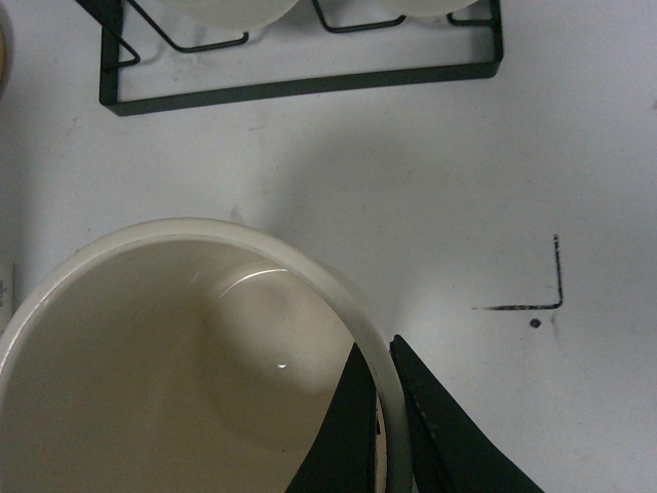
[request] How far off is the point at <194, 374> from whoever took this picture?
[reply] roughly 0.15 m
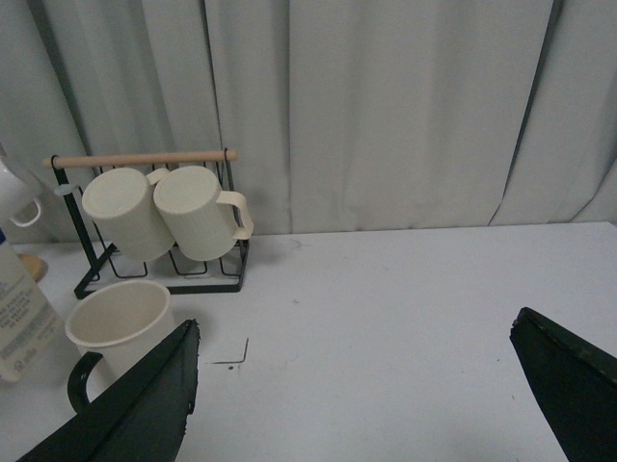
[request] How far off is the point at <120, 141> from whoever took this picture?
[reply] roughly 0.53 m
